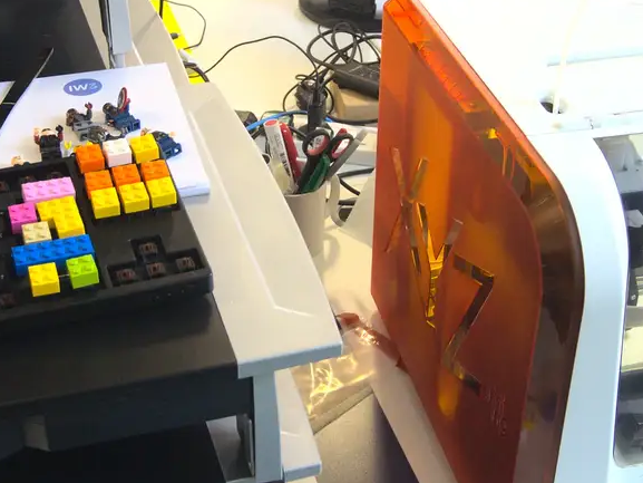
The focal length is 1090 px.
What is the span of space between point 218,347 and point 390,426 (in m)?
0.45

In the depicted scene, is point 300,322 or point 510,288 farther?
point 510,288

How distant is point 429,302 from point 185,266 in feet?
1.23

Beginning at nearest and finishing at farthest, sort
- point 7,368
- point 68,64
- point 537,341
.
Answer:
point 7,368 < point 537,341 < point 68,64

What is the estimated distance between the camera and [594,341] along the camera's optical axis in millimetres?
818

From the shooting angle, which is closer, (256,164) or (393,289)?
(256,164)

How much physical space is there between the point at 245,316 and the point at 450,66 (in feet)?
1.13

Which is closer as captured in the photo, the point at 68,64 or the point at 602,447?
the point at 602,447

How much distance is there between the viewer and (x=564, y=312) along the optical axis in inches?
32.1

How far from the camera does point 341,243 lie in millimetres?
1350

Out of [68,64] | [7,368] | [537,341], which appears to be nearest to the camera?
[7,368]

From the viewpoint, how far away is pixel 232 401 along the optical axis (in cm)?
72

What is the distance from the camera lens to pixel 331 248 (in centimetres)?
134

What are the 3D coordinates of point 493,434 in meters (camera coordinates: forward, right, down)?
(0.95, 0.14, 0.16)

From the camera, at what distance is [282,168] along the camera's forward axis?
4.19 ft

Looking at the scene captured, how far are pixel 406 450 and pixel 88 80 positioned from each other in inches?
18.6

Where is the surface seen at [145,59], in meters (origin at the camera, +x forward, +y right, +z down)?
(1.14, -0.19, -0.19)

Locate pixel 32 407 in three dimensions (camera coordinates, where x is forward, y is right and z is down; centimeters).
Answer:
(68, -18, 10)

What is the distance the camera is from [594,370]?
2.73 feet

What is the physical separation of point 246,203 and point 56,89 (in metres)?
0.25

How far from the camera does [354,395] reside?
115cm

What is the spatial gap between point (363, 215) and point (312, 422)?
35 cm

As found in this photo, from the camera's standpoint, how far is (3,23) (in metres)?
1.18
